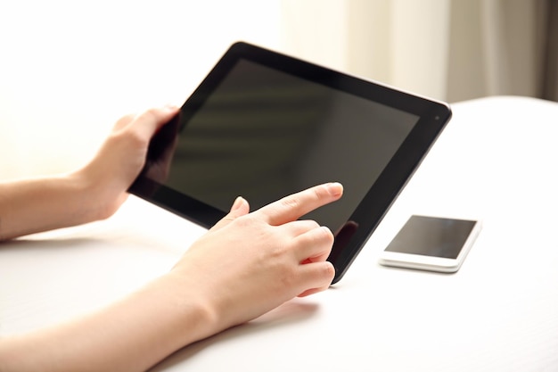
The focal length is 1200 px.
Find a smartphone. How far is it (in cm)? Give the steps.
Pixel: (431, 243)
Edge pixels: (381, 255), (478, 234)
Apparent size = √((478 - 381)² + (255 - 234)²) = 99 px
Real size ≈ 8.7 cm
Depth = focal length × real size / apparent size = 1200 × 8.7 / 99 = 105.5 cm
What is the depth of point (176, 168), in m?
1.157
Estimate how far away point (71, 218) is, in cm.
113.8
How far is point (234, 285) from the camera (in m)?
0.904
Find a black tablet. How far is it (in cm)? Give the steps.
Pixel: (291, 144)
Edge pixels: (149, 149), (435, 138)
Apparent size = √((435 - 149)² + (149 - 138)²) = 286 px
Real size ≈ 26.4 cm
Depth = focal length × real size / apparent size = 1200 × 26.4 / 286 = 110.8 cm
